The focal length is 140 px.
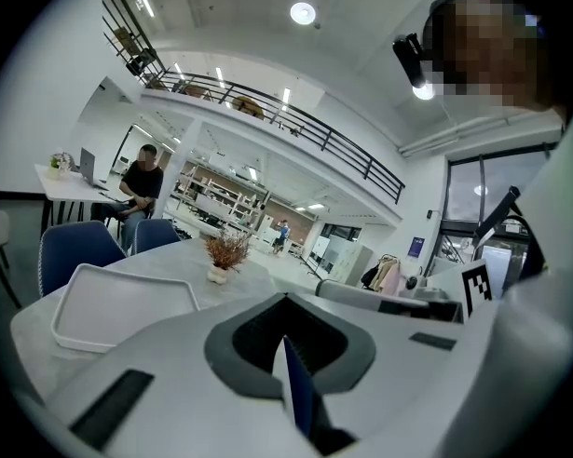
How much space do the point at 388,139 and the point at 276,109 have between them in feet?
11.132

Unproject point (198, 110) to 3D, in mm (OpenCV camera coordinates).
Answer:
(-1848, -2515, 2130)

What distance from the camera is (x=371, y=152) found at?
3.154 meters

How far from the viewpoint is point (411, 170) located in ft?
10.715

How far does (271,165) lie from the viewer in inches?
147.36

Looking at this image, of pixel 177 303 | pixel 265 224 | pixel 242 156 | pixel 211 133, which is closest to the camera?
pixel 177 303

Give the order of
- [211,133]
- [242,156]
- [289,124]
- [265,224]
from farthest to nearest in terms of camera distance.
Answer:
[265,224] → [242,156] → [211,133] → [289,124]

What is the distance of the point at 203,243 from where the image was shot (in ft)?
3.149

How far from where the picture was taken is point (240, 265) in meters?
0.924

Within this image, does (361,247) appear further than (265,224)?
No

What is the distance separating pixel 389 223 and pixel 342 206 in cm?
152.5

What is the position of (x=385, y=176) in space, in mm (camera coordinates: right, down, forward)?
(2673, -1418, 3218)

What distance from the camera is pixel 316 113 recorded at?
2.877 metres

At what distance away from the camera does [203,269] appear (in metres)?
0.643

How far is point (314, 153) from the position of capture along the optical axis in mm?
2644

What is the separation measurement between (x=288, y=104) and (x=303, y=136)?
870 mm

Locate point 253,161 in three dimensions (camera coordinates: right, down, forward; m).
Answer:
(-0.995, -2.071, 3.985)

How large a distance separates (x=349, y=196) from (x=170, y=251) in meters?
3.459

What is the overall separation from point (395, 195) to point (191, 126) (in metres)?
5.344

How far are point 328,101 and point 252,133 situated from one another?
2432mm

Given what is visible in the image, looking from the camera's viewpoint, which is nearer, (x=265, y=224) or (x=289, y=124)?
(x=289, y=124)

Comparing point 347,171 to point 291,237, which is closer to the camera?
point 347,171

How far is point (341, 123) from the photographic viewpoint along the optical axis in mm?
2985
